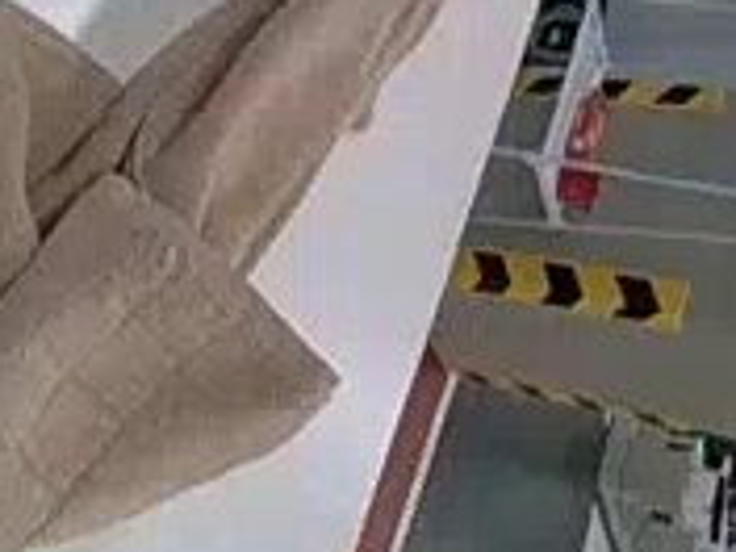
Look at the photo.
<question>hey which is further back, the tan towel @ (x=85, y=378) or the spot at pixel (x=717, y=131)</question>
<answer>The spot at pixel (x=717, y=131)</answer>
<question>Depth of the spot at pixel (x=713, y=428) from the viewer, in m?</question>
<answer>Around 2.86 m</answer>
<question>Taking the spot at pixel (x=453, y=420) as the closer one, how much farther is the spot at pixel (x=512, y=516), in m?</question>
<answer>Around 1.02 m</answer>
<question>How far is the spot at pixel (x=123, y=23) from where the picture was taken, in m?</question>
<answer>Around 0.35 m</answer>
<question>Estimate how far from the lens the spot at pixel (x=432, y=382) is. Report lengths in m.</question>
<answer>Around 3.21 m</answer>
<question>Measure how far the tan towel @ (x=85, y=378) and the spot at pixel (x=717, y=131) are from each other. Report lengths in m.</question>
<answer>Around 2.50 m</answer>
